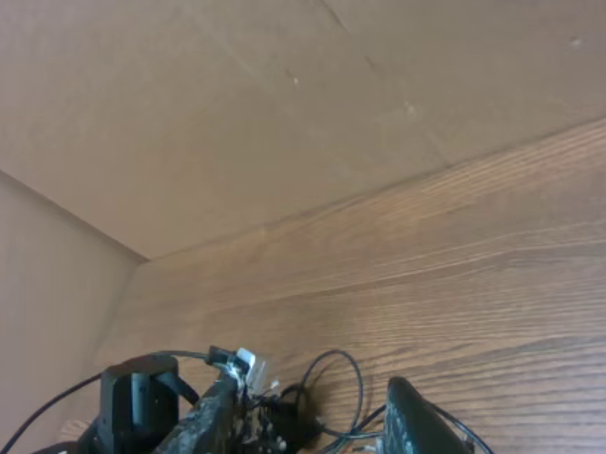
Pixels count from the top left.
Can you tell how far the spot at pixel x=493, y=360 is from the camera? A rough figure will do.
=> Depth: 18 in.
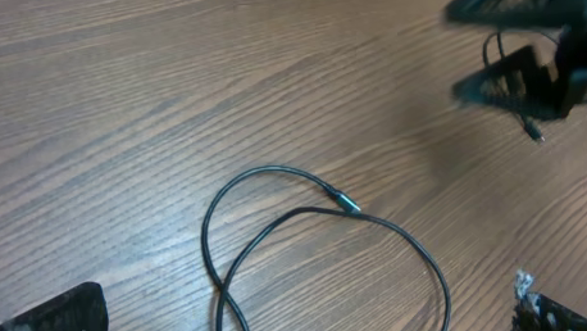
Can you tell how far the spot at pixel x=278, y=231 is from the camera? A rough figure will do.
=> Depth: 15 in.
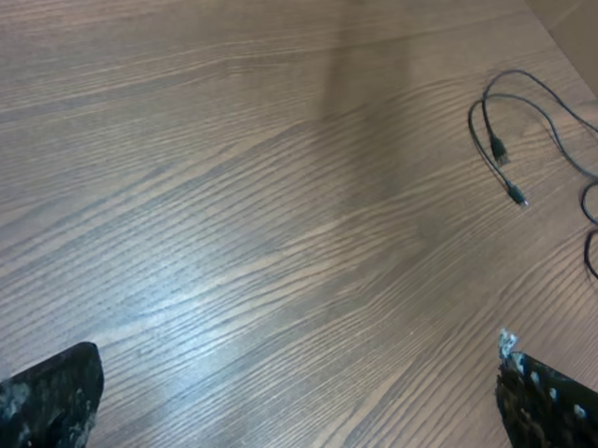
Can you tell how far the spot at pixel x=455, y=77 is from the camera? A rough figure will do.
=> Depth: 24 in.
